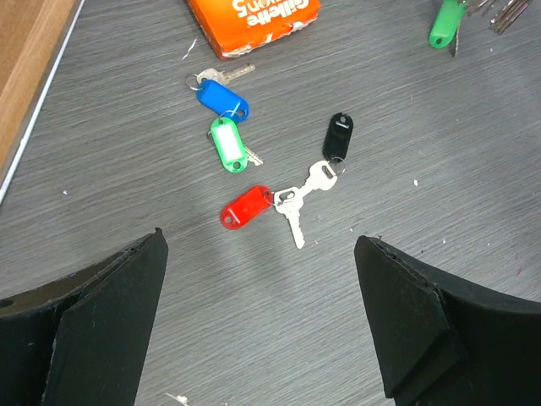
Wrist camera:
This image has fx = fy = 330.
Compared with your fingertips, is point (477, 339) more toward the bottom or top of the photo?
bottom
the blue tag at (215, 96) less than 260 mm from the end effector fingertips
yes
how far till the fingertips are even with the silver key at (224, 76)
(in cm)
roughly 19.0 cm
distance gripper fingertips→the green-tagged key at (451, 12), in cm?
roughly 31.9 cm
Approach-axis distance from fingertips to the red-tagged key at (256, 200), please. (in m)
roughly 0.099 m
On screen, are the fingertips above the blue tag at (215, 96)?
no
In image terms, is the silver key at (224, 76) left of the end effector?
yes
